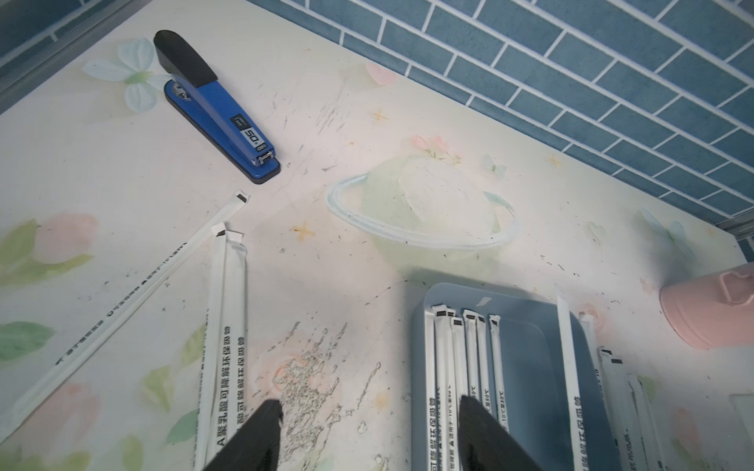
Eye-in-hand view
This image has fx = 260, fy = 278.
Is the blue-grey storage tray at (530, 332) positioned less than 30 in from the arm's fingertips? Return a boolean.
True
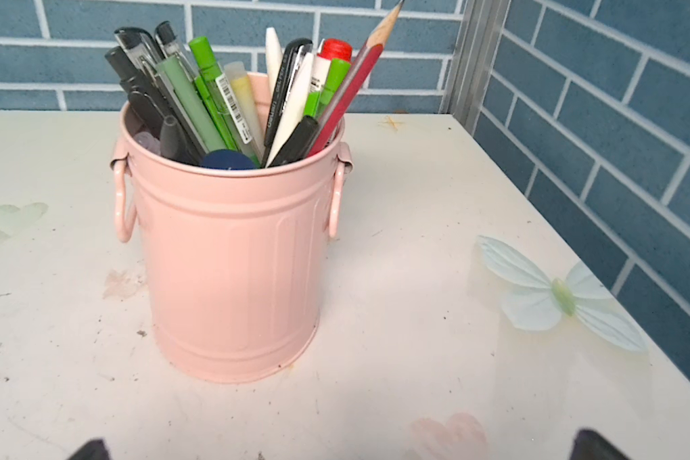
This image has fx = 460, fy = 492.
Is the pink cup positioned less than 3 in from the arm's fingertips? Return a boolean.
False
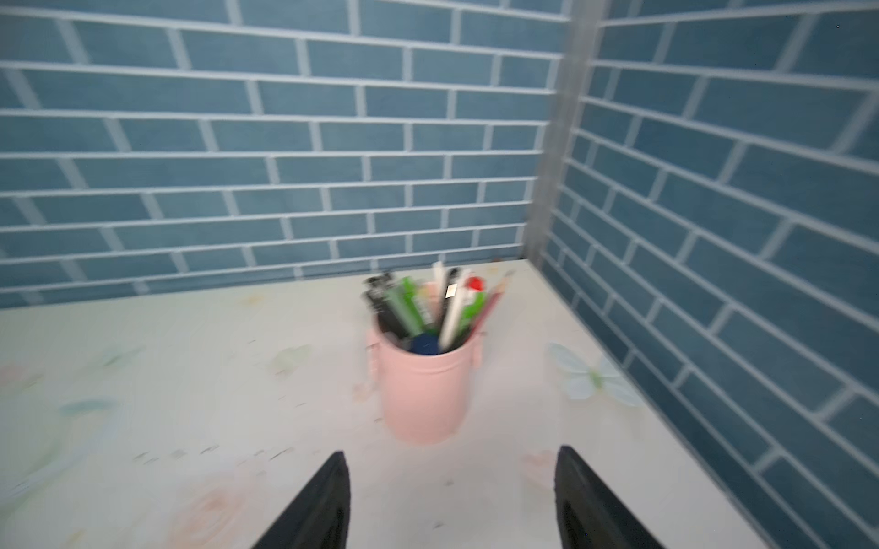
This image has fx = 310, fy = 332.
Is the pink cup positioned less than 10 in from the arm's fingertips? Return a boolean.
True
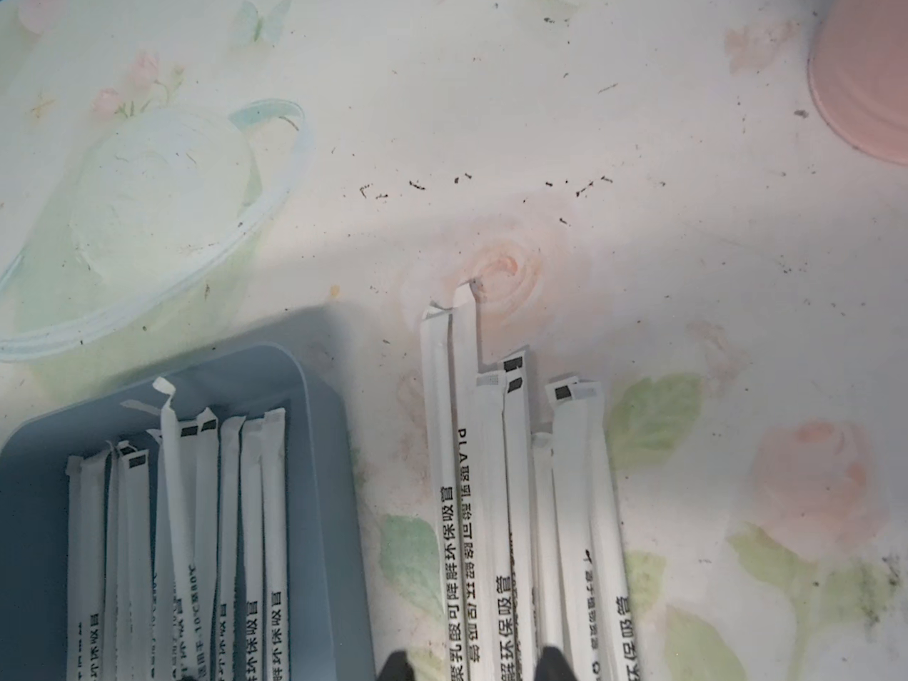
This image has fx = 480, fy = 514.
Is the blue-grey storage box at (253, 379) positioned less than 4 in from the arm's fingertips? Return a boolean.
False
